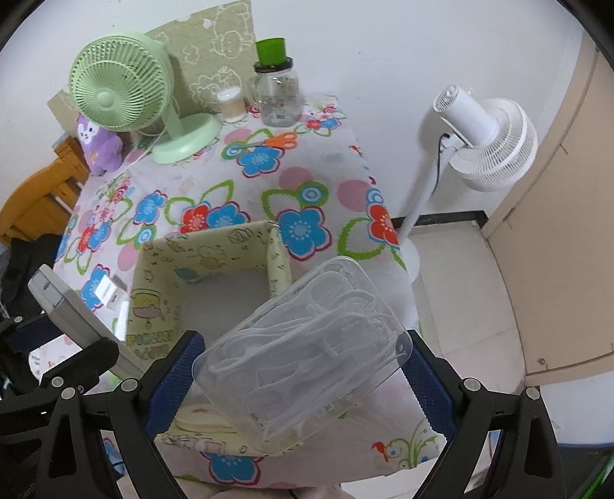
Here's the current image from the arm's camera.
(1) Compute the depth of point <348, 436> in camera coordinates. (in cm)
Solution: Its depth is about 20.5 centimeters.
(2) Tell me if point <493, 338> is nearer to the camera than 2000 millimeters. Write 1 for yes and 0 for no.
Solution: 1
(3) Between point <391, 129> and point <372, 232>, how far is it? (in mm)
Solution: It's about 500 millimeters.
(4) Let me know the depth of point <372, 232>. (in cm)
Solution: Maybe 32.4 centimeters.
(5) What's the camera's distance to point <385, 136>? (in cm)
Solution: 67.1 centimeters, roughly.
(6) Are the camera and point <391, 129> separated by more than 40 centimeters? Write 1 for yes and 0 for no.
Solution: 1
